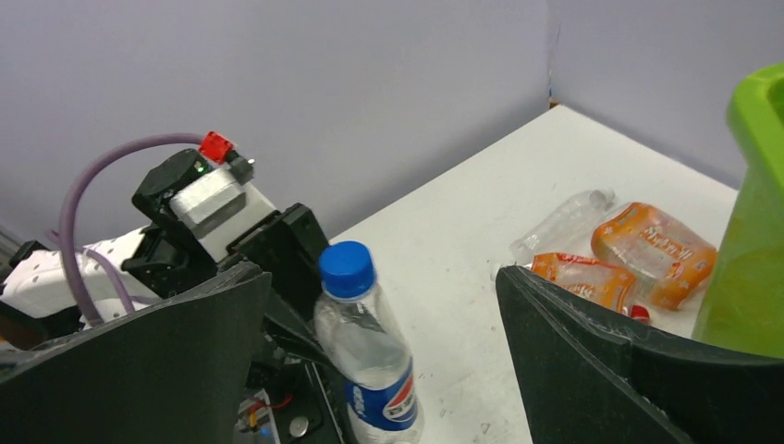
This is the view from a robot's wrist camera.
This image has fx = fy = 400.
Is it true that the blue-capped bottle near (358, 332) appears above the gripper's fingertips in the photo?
No.
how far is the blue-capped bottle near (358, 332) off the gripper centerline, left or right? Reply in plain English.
From here, 1.6 cm left.
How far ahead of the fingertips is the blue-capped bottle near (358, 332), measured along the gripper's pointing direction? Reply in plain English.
2.5 cm forward.
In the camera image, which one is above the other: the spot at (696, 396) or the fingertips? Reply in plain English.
In the camera image, the fingertips are above the spot at (696, 396).
